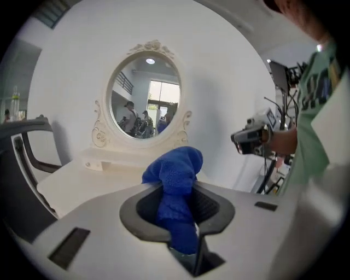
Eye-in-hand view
Q1. i need the depth for the blue cloth seen at (176, 181)
Round it.
A1. 8 centimetres.

Q2. Need the farther of the point at (158, 202) and the point at (239, 111) from the camera.
A2. The point at (239, 111).

Q3. Give me the range from the camera to the point at (172, 191). Round it.
A3. 8 centimetres.

Q4. Tell me the distance between the camera and the point at (228, 82). Round it.
A4. 55 centimetres.

Q5. camera to the point at (179, 184) longer than camera to the point at (161, 100)?
A5. No.

Q6. depth from camera for the point at (194, 69)
Round it.
A6. 48 centimetres.

Q7. How far apart are the point at (172, 191) and the point at (161, 100) in real space, point to point? Round it.
A7. 53 centimetres.

Q8. Can you measure the point at (228, 82) to the blue cloth seen at (176, 181)? Round it.
A8. 84 centimetres.

